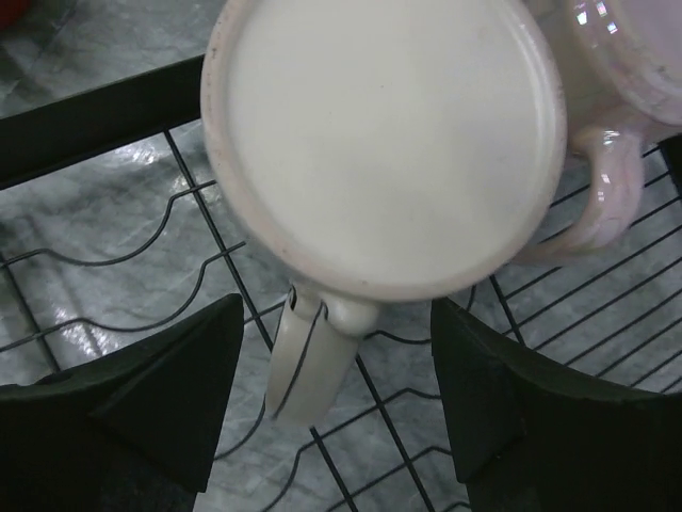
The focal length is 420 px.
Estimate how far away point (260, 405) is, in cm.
23.0
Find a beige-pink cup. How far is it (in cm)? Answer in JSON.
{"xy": [618, 64], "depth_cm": 12.4}
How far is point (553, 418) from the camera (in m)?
0.06
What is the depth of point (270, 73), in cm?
10.5
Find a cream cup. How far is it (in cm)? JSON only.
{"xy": [384, 140], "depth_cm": 11.2}
